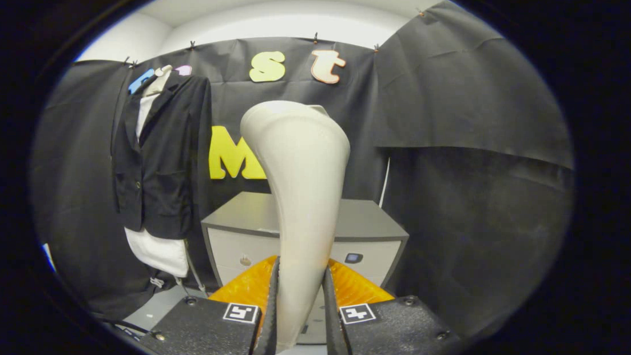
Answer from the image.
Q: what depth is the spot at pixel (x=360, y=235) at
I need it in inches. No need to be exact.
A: 17
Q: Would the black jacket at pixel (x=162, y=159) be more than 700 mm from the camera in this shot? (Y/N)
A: N
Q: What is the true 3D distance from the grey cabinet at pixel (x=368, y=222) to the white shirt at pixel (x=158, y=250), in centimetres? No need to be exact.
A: 70
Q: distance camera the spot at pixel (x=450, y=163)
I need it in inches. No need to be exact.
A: 19
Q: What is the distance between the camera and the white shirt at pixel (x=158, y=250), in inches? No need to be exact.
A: 16
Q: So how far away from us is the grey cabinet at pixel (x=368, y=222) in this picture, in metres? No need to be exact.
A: 0.51
